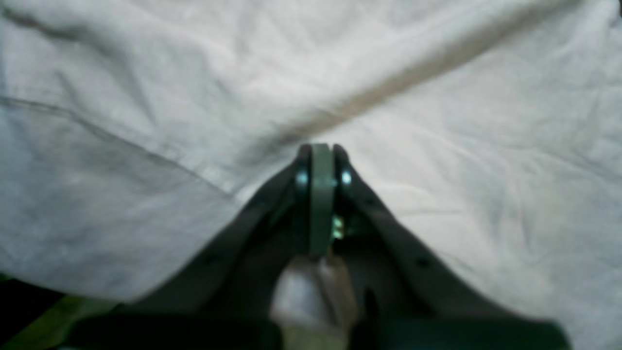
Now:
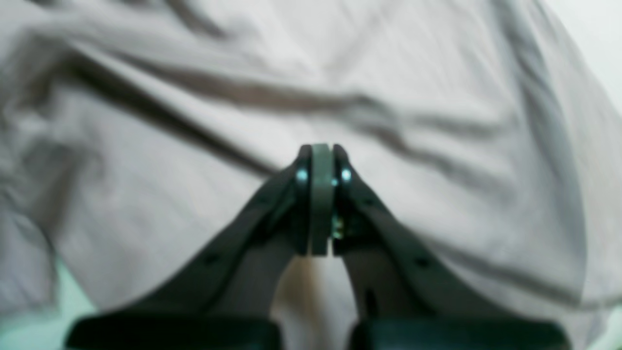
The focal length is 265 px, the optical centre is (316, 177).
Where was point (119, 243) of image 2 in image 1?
[284, 115]
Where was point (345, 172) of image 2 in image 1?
on the gripper
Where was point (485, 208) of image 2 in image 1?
out of view
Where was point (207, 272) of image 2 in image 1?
on the gripper
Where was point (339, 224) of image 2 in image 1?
on the gripper
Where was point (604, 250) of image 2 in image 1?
out of view
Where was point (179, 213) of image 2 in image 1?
[356, 83]
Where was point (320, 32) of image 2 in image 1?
out of view
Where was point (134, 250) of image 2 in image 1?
[302, 124]
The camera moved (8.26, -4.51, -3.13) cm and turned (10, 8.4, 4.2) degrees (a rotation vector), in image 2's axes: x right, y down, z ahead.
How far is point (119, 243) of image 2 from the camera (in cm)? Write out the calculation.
In image 1: (284, 115)
Lens distortion: small
Without the rotation = (284, 115) rotated by (-10, -8.4, -4.2) degrees = (242, 165)
Disparity in x = 242 - 119 = 123 px
Pixels from centre = 242 - 316 = -74 px
Depth = (focal length * move right - pixels from centre * move ahead) / disparity = (265 * 8.26 - (-74) * (-3.13)) / 123 = (2188.9 - 231.62) / 123 = 1957.28 / 123 = 15.9 cm
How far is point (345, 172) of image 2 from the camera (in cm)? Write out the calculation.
In image 1: it moves with the camera, so can't triangulate
Depth by eye: about 9.7 cm
